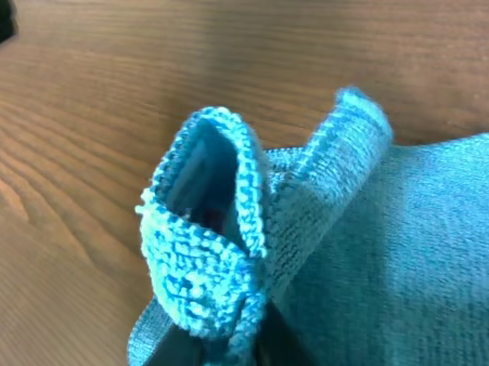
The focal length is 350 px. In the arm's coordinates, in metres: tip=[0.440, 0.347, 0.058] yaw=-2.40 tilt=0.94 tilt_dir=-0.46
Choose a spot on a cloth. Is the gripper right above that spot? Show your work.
Cloth: at (402, 243)
Going straight down, the gripper lands at: (293, 333)
Offset right in the picture ≈ 0.049 m
Offset up in the picture ≈ 0.031 m
Picture right, in the arm's axes = (cos(yaw), sin(yaw)) = (cos(-2.40), sin(-2.40)) = (-0.737, -0.675)
Picture up, in the arm's axes = (-sin(yaw), cos(yaw)) = (0.675, -0.737)
Move = offset right × picture right + offset up × picture up = 0.049 × (-0.737, -0.675) + 0.031 × (0.675, -0.737) = (-0.015, -0.056) m
New position = tip + move = (0.440, 0.347) + (-0.015, -0.056) = (0.425, 0.291) m
Distance to move = √((-0.015)² + (-0.056)²) = 0.058 m
Lined up (within 0.02 m)? 0.058 ≥ 0.02, so no
